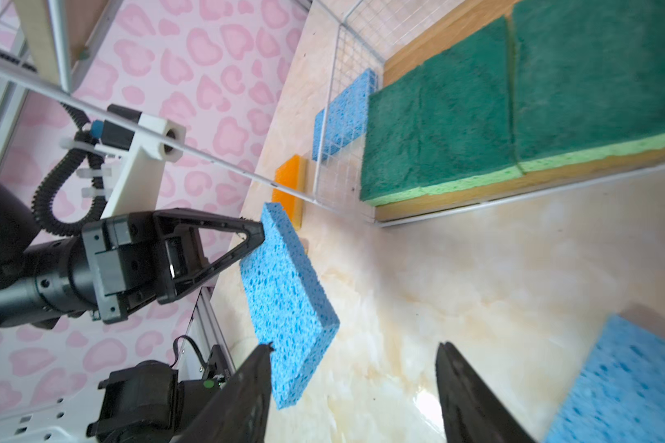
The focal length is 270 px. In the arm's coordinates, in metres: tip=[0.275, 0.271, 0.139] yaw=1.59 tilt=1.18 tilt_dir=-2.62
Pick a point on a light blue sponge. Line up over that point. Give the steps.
Light blue sponge: at (646, 396)
Where the gripper would land: (507, 355)
Error right in the image ≈ 0.060 m
Error up in the image ≈ -0.015 m
Image right, in the arm's axes = (cos(yaw), sin(yaw)) = (cos(1.59), sin(1.59)) = (-0.019, 1.000)
Image up, in the arm's axes = (-sin(yaw), cos(yaw)) = (-1.000, -0.019)
Move = error right · image right + error up · image up = 0.060 · (-0.019, 1.000) + (-0.015) · (-1.000, -0.019) = (0.014, 0.060) m
Goal = tip + move = (0.275, 0.271) + (0.014, 0.060) = (0.289, 0.331) m
Length of the move = √(0.014² + 0.060²) = 0.062 m
Lined up before moving (within 0.02 m)? 0.062 ≥ 0.02, so no
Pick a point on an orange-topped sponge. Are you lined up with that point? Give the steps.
Orange-topped sponge: at (290, 174)
Where the gripper would land: (507, 355)
Error right in the image ≈ -0.259 m
Error up in the image ≈ 0.239 m
Image right, in the arm's axes = (cos(yaw), sin(yaw)) = (cos(1.59), sin(1.59)) = (-0.019, 1.000)
Image up, in the arm's axes = (-sin(yaw), cos(yaw)) = (-1.000, -0.019)
Move = error right · image right + error up · image up = -0.259 · (-0.019, 1.000) + 0.239 · (-1.000, -0.019) = (-0.234, -0.264) m
Goal = tip + move = (0.275, 0.271) + (-0.234, -0.264) = (0.041, 0.007) m
Length of the move = √((-0.234)² + (-0.264)²) = 0.353 m
Lined up (within 0.02 m)? 0.353 ≥ 0.02, so no
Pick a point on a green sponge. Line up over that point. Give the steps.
Green sponge: at (437, 137)
Where the gripper would land: (507, 355)
Error right in the image ≈ -0.001 m
Error up in the image ≈ 0.142 m
Image right, in the arm's axes = (cos(yaw), sin(yaw)) = (cos(1.59), sin(1.59)) = (-0.019, 1.000)
Image up, in the arm's axes = (-sin(yaw), cos(yaw)) = (-1.000, -0.019)
Move = error right · image right + error up · image up = -0.001 · (-0.019, 1.000) + 0.142 · (-1.000, -0.019) = (-0.142, -0.004) m
Goal = tip + move = (0.275, 0.271) + (-0.142, -0.004) = (0.133, 0.267) m
Length of the move = √((-0.142)² + (-0.004)²) = 0.142 m
Lined up before moving (within 0.02 m)? 0.142 ≥ 0.02, so no
